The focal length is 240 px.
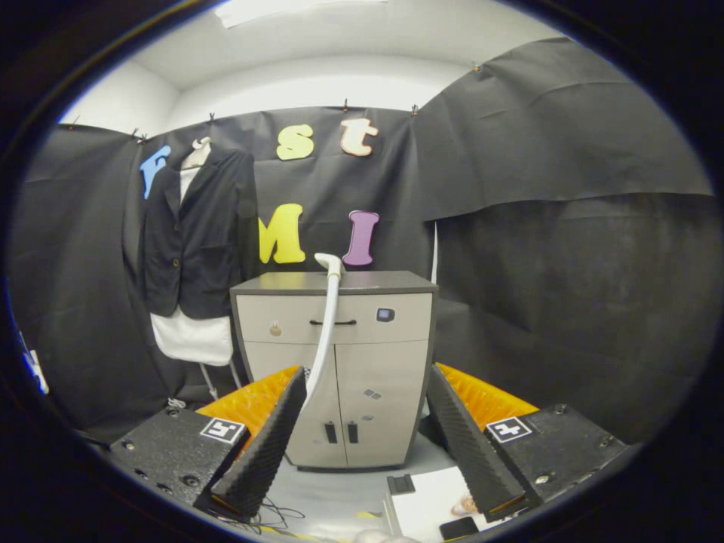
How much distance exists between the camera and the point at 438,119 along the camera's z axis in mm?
850

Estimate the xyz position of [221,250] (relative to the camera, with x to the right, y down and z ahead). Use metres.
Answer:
(-0.419, -0.072, 0.634)

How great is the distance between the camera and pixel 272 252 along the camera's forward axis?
43.92 inches

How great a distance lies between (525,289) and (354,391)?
0.613 metres

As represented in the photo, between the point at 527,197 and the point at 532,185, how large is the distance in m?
0.046

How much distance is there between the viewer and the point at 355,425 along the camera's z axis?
67.1 centimetres

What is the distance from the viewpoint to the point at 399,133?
110.0cm

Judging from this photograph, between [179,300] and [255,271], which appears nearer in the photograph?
[179,300]

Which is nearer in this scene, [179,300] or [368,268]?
[179,300]

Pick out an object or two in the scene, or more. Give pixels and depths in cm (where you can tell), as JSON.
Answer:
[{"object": "dark jacket", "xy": [197, 234], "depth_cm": 61.6}, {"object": "white garment", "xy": [194, 339], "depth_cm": 60.8}, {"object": "garment steamer", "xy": [326, 324], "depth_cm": 52.1}, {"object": "white sheet", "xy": [431, 502]}, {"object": "grey cabinet", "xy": [378, 362], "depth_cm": 62.3}]

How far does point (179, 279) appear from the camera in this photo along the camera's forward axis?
599 mm

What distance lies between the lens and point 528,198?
0.515 m

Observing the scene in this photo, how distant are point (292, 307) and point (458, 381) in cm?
51.2

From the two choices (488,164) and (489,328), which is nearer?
(488,164)

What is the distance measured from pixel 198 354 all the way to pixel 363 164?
119.0 cm

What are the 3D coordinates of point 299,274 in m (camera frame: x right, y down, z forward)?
(-0.222, 0.013, 0.838)

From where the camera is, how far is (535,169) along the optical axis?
467 mm

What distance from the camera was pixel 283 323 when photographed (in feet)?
1.896
